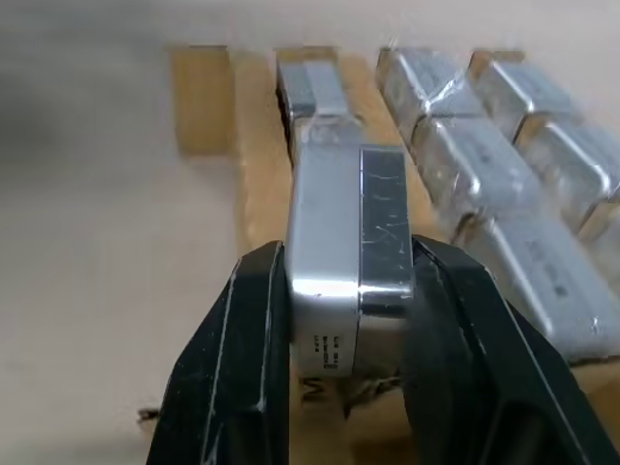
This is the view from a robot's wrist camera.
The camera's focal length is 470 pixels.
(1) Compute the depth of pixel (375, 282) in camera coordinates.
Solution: About 0.079 m.
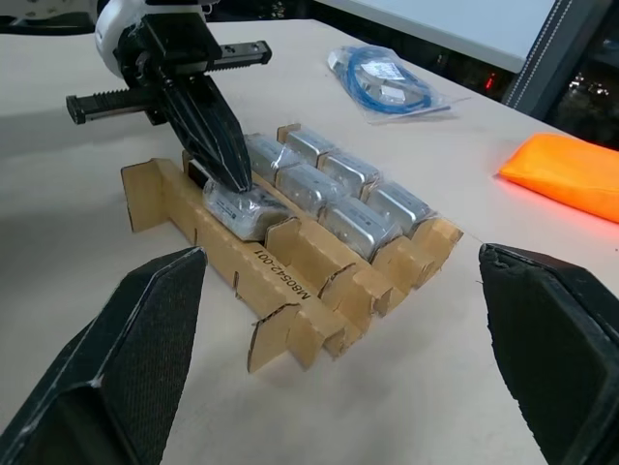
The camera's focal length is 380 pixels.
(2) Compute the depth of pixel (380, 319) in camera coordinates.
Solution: About 0.249 m.
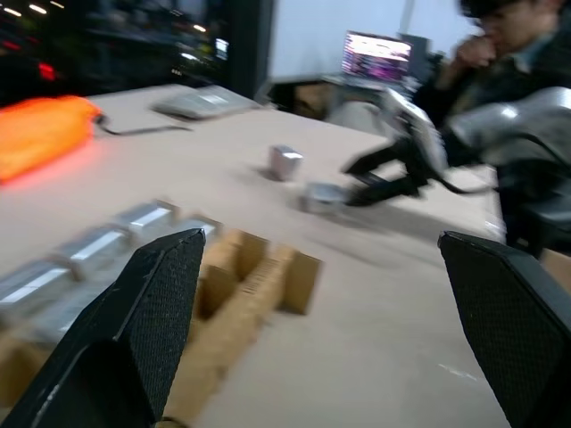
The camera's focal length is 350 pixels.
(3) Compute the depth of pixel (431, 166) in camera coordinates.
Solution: About 0.371 m.
